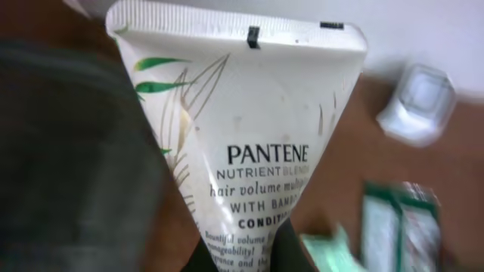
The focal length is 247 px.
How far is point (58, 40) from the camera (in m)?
0.575
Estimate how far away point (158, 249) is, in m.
0.445
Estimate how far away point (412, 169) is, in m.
0.515
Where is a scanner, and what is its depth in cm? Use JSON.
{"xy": [418, 102], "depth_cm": 48.4}
